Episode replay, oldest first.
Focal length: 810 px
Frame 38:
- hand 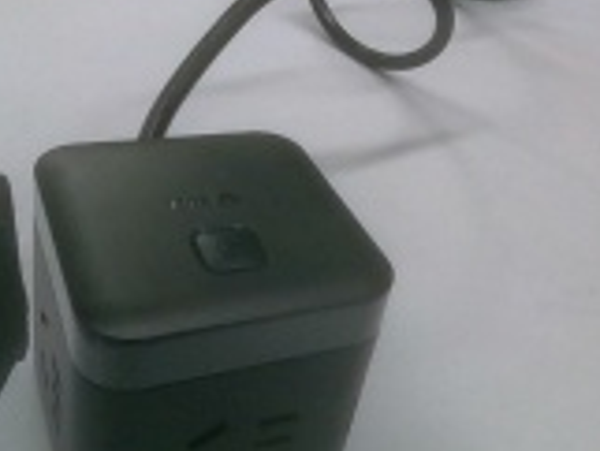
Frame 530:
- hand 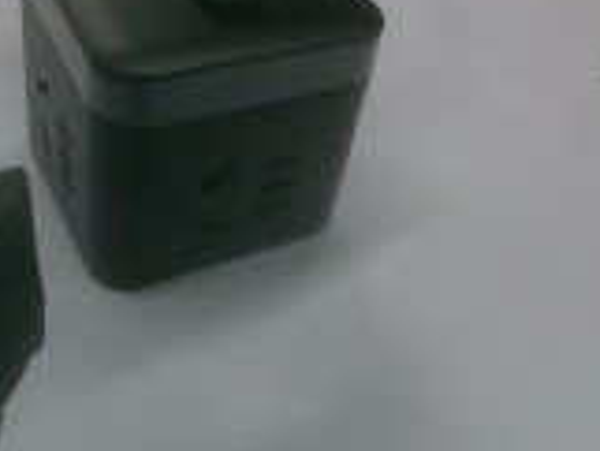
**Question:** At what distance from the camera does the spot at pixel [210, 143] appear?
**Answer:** 15 cm

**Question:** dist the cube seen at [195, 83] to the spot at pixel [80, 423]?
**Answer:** 6 cm

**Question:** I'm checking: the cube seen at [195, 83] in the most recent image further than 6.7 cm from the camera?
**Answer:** yes

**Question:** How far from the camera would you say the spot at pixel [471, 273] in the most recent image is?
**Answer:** 19 cm

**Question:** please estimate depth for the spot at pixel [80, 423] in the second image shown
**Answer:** 15 cm

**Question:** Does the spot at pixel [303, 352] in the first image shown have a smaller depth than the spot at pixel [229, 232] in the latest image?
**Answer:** yes

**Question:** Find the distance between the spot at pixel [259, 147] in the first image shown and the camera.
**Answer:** 18 cm

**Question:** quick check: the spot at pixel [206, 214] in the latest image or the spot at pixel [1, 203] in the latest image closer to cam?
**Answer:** the spot at pixel [1, 203] in the latest image

